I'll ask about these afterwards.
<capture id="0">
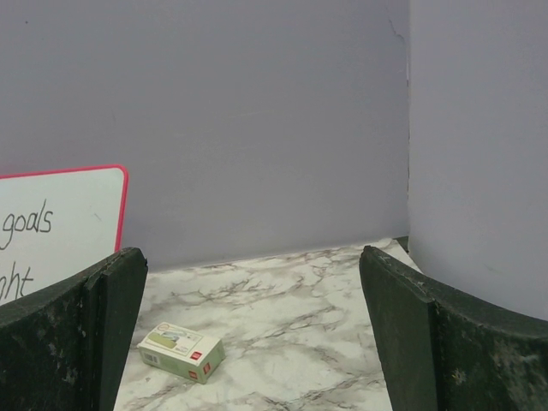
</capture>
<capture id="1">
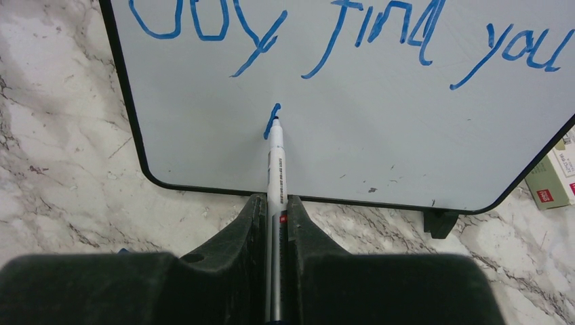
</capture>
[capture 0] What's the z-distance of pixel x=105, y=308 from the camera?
10.7 cm
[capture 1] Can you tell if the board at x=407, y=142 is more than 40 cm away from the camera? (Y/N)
N
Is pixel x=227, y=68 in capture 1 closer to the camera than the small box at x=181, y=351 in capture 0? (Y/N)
Y
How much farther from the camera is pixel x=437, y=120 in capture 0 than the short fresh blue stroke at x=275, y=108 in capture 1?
42.0 cm
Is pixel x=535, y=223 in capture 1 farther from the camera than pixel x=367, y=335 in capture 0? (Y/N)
N
